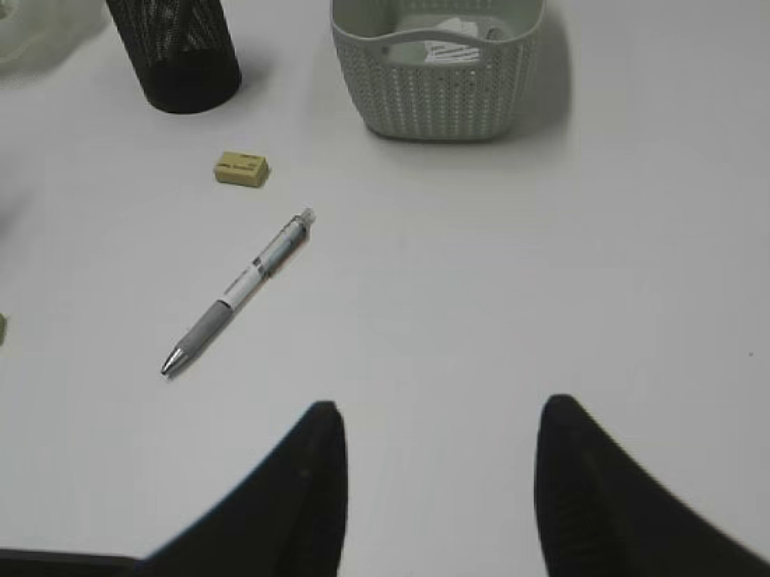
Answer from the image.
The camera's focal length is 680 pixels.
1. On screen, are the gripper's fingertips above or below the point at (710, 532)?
above
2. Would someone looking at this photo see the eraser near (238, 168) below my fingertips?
no
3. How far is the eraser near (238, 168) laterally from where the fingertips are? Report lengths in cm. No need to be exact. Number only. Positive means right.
-14
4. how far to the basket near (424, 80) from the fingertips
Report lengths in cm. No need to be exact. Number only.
39
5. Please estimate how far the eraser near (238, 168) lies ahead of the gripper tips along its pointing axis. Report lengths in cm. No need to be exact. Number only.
39
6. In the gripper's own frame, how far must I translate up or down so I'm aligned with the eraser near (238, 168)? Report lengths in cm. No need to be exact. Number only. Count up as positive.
-4
